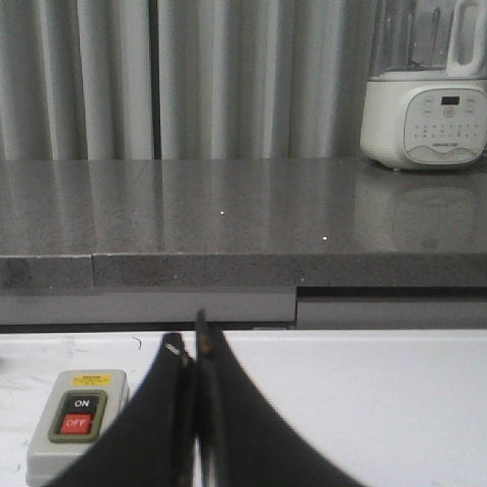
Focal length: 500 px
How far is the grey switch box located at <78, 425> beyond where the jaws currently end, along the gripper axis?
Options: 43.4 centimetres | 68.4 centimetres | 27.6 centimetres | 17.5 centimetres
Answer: 17.5 centimetres
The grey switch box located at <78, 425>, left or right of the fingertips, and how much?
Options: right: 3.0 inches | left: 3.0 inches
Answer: left: 3.0 inches
